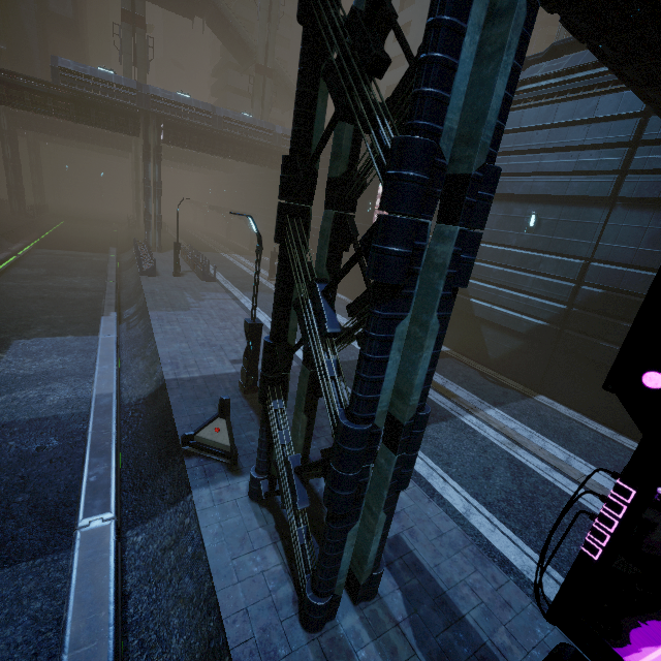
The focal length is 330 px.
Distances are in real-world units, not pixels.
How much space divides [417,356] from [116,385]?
35.3 ft

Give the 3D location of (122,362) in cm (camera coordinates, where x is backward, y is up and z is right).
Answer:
(-1377, -131, -867)

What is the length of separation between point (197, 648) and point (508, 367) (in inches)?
621

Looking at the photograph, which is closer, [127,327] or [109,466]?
[109,466]

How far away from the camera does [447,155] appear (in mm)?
3104

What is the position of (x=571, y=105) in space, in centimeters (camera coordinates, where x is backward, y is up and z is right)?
(-1338, 910, 977)

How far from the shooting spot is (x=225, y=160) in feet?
165

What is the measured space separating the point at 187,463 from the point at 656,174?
57.2 feet

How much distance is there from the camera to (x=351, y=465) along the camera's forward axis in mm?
3986

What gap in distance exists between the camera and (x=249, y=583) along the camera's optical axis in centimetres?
553

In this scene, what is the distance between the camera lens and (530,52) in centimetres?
5844

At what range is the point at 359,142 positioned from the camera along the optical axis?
5.39 metres

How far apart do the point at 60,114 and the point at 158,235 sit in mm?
11065

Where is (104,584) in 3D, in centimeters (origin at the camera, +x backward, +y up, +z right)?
(-550, -422, -376)

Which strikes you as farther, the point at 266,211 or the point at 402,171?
the point at 266,211

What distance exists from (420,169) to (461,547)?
24.0 feet

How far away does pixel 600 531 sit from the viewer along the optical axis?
261cm

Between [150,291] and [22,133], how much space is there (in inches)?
2082

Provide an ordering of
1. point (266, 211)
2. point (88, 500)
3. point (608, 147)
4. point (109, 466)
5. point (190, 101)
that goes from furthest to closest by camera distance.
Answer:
point (266, 211), point (190, 101), point (608, 147), point (109, 466), point (88, 500)

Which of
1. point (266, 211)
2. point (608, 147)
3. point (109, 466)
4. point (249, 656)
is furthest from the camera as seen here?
point (266, 211)

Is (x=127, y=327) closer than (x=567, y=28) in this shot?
No

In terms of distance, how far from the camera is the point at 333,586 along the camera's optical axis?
484 centimetres

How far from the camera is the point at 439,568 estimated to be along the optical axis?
6.31 metres
